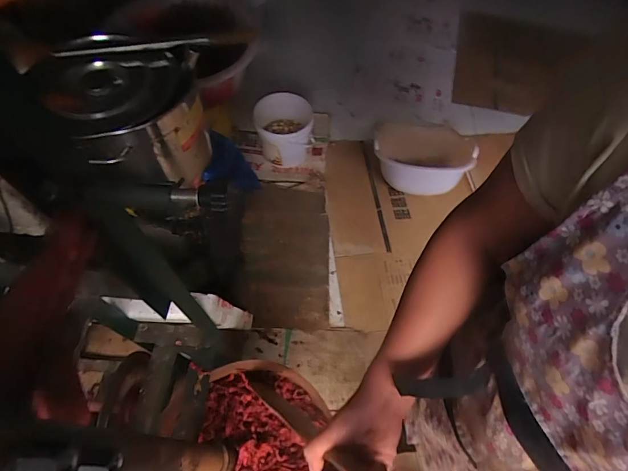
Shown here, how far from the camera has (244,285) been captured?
4.355 feet

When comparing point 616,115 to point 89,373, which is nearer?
point 616,115

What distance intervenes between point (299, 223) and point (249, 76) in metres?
0.571

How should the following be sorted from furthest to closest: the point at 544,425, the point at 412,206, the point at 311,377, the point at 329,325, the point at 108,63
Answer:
1. the point at 412,206
2. the point at 329,325
3. the point at 311,377
4. the point at 108,63
5. the point at 544,425

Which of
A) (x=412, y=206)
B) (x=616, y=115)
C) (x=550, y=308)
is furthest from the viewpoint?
(x=412, y=206)

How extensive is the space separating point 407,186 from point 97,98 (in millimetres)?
1121

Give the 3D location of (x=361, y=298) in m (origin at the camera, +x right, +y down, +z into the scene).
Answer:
(0.169, 0.227, 1.388)

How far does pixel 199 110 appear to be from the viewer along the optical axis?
86.4 cm

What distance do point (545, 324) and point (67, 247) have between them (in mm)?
396

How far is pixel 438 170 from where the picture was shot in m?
1.489

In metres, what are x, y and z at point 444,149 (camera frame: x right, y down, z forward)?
(0.562, -0.370, 1.664)

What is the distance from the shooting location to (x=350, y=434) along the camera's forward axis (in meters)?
0.426

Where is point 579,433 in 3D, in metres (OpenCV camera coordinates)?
(0.178, 0.132, 0.258)

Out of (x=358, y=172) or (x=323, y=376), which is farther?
(x=358, y=172)

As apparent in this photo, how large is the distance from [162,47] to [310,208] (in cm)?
84.2

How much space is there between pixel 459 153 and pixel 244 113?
3.038 feet

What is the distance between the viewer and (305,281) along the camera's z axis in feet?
4.592

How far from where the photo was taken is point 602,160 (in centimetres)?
22.1

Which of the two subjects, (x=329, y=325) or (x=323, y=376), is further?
(x=329, y=325)

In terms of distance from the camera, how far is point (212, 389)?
2.905 feet

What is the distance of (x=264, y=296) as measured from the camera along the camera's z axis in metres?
1.334

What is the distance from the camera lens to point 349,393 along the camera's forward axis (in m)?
1.165

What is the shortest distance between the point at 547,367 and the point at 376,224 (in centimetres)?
129.9
